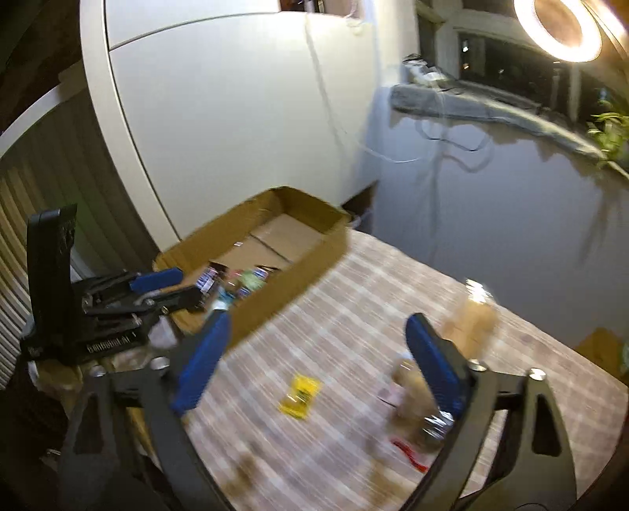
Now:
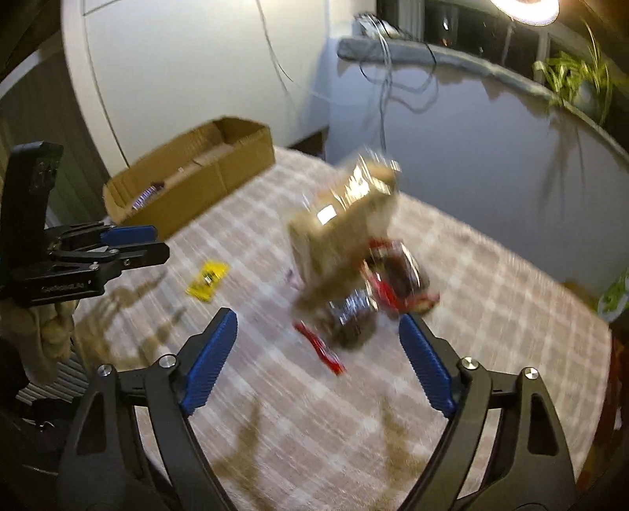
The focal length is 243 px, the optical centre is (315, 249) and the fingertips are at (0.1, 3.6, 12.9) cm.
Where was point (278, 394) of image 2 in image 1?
[376, 493]
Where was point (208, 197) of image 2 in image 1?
[282, 294]
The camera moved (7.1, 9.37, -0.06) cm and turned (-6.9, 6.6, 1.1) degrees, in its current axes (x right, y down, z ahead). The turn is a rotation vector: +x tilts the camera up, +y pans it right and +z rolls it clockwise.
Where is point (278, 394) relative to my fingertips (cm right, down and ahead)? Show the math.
Same point in image 1: (376, 493)
Lens distortion: too large to triangulate
Estimated depth ≈ 16.2 cm
Right of the camera ≈ -2.9 cm
Down from the camera ≈ 11.2 cm
From the fingertips = (right, down, depth) − fingertips = (-2.9, 11.2, 16.2) − (0.1, 3.6, 12.9) = (-3.0, 7.6, 3.3) cm
Between the fingers? no
